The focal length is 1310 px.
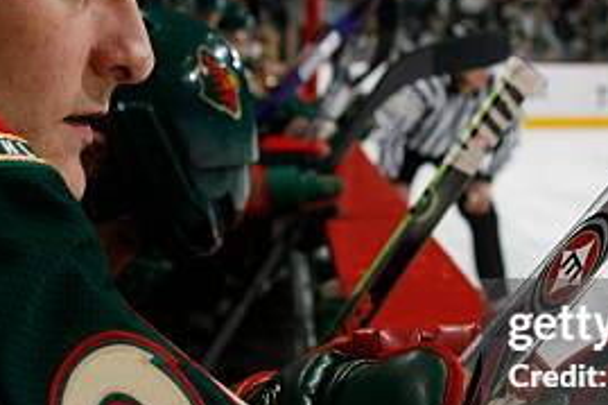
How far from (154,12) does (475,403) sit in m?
1.23

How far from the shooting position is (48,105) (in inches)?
30.8

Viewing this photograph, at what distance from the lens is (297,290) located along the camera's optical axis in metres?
3.00

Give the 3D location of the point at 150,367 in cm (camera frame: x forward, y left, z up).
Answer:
(51, 6, -6)

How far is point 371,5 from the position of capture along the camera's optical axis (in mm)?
4672

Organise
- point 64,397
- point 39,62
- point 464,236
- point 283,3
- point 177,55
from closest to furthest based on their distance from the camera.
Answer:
point 64,397 → point 39,62 → point 177,55 → point 464,236 → point 283,3

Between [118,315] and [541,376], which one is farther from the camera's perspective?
[541,376]

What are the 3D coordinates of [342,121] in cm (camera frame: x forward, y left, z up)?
(370, -11, 23)

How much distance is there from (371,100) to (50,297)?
9.16 ft

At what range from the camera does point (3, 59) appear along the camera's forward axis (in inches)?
30.9

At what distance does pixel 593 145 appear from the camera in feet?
24.0

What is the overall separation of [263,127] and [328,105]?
53cm

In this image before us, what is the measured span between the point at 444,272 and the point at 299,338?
86cm

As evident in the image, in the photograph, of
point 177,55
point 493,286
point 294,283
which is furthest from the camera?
point 294,283

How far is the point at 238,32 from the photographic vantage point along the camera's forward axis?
4.34 metres

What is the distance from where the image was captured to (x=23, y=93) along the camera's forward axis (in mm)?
782

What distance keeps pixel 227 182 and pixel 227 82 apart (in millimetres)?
141

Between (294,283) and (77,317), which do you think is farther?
(294,283)

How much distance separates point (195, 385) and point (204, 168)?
1293mm

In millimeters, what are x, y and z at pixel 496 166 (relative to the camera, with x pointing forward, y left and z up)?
(3994, -590, 111)

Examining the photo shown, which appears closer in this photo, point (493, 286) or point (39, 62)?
point (39, 62)

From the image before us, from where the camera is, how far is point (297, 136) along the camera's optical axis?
11.7 feet

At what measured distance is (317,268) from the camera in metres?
3.06
